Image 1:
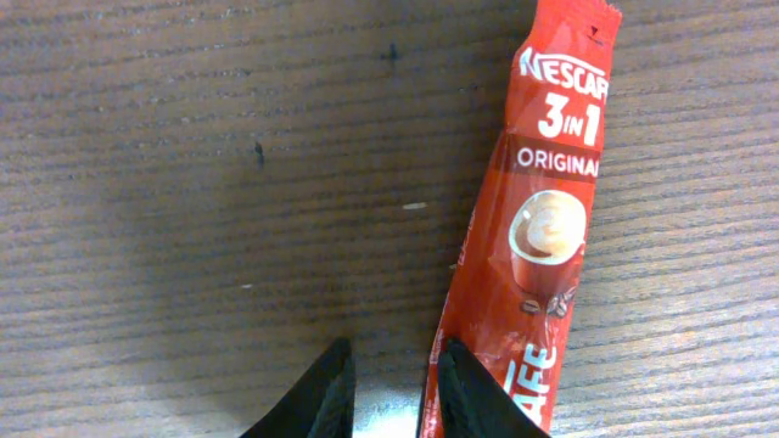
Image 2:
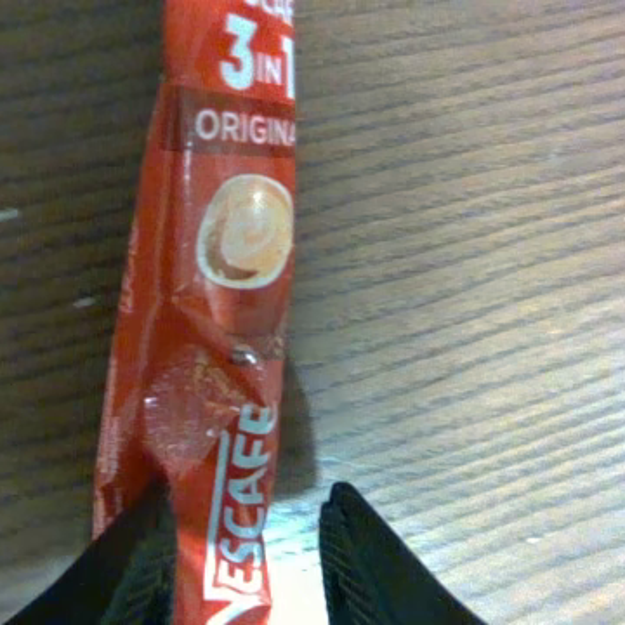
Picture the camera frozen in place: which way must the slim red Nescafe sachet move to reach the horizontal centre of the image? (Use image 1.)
left
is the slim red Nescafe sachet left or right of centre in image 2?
left
